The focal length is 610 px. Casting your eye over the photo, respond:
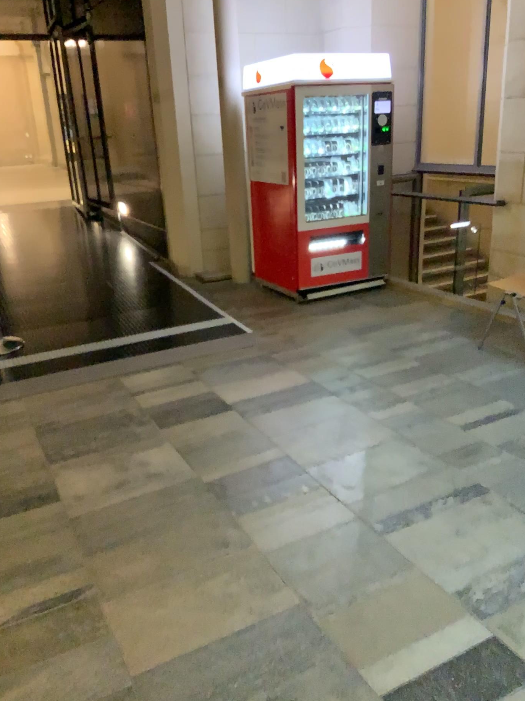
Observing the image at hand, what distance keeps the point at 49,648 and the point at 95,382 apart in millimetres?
2276

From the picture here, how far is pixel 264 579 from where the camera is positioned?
2206 millimetres

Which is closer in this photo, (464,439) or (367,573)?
(367,573)

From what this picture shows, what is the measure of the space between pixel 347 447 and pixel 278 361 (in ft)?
4.14

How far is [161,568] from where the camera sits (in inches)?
90.3

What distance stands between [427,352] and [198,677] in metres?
2.88

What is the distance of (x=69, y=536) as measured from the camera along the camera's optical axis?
8.20ft

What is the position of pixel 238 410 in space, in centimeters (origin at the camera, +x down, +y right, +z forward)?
(35, -14, 355)

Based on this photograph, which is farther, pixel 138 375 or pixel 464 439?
pixel 138 375

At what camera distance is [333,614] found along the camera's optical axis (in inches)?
80.1

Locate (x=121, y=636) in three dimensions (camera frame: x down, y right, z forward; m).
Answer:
(0.93, -0.46, 1.99)

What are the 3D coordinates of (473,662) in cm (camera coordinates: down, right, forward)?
(93, 63, 183)

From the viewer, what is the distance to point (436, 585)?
214 cm

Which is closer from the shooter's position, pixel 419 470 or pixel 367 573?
pixel 367 573

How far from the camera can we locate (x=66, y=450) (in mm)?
3196

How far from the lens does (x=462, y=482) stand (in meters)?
2.73

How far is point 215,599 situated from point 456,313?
11.5 ft

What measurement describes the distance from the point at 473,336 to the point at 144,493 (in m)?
2.75

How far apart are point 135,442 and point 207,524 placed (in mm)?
880

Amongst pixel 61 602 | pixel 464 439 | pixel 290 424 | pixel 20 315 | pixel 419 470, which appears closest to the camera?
pixel 61 602

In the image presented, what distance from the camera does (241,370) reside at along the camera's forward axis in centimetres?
411

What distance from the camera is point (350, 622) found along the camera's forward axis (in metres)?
2.00

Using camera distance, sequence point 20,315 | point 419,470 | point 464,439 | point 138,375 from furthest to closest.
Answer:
1. point 20,315
2. point 138,375
3. point 464,439
4. point 419,470
